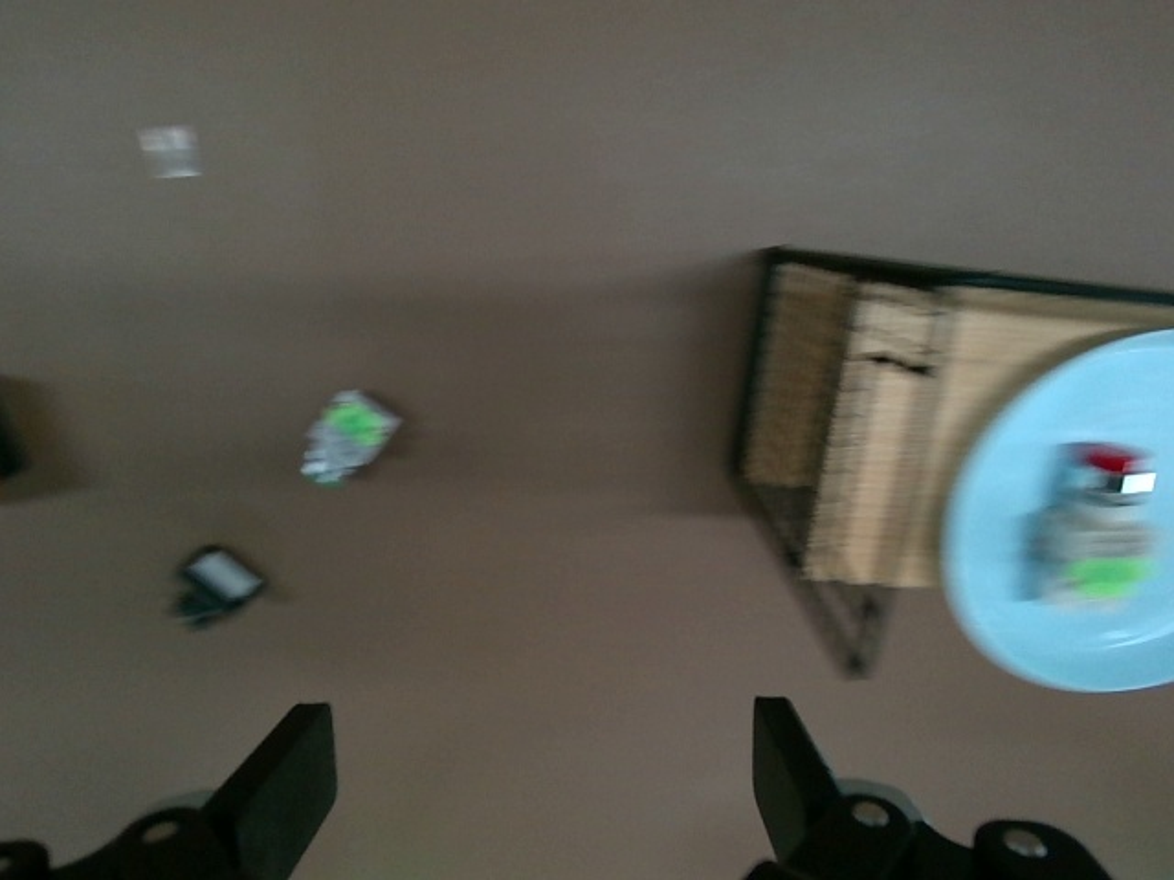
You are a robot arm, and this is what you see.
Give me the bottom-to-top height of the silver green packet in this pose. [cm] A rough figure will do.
3 centimetres
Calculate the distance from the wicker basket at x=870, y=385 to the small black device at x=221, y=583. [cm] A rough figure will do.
45 centimetres
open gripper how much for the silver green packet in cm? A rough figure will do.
4 centimetres
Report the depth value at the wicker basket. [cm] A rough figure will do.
34 centimetres
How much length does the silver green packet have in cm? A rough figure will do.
7 centimetres
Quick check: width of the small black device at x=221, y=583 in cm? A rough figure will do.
6 centimetres
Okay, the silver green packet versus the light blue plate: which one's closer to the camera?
the light blue plate
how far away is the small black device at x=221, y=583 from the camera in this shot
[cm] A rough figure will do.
51 centimetres
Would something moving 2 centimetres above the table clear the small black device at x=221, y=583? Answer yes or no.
no
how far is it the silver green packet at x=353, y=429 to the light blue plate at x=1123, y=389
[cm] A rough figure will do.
43 centimetres
